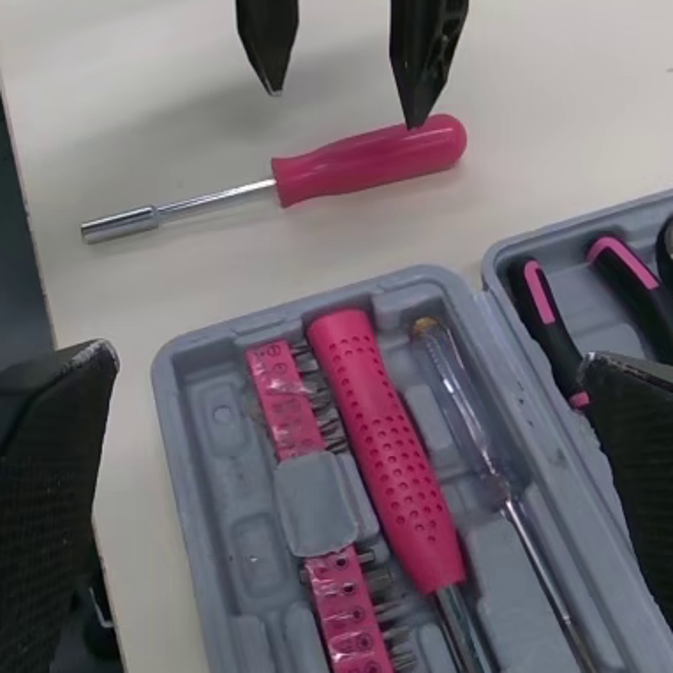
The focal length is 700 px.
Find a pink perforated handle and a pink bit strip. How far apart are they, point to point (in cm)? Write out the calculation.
Pink perforated handle: at (388, 155), depth ≈ 30.2 cm
Pink bit strip: at (353, 640), depth ≈ 19.9 cm
Gap in the image plane ≈ 16.5 cm
Depth gap = 30.2 - 19.9 = 10.3 cm
Total distance = √(gap in the image plane² + depth gap²) = √(16.5² + 10.3²) = 19.5 cm
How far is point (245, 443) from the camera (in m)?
0.245
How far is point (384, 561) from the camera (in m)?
0.219
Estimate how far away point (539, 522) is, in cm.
21.3
